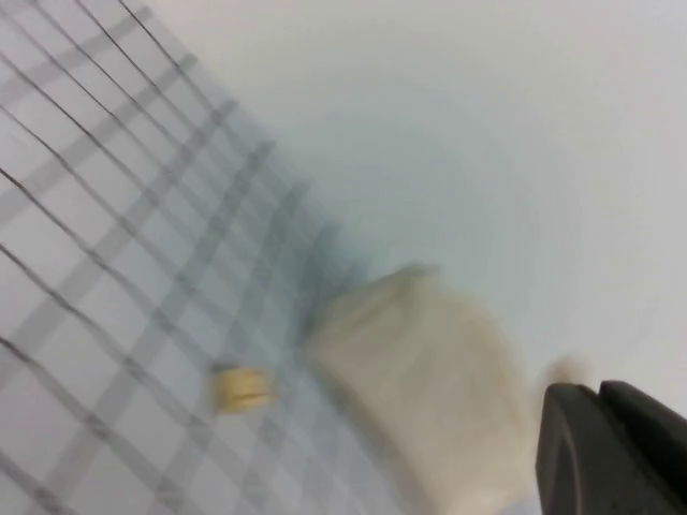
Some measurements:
Q: Say whether the eraser seen at (240, 388) sits closer to the lens than the point at (159, 92) does. Yes or no?
A: yes
Q: What's the difference between how far the point at (623, 19) is and how far the point at (118, 460) is from the camera?
A: 236 millimeters
Q: How far away from the viewer does the pencil case seen at (430, 386) sit?
A: 458 millimeters
Q: Is the point at (287, 42) farther from the camera than the point at (123, 249)? Yes or no?
A: yes
Q: Relative to the camera, is the point at (392, 306) farther off than the point at (520, 195)? Yes or no?
A: no
Q: Find the distance between the pencil case seen at (430, 386) and the point at (520, 195).
A: 231 millimeters
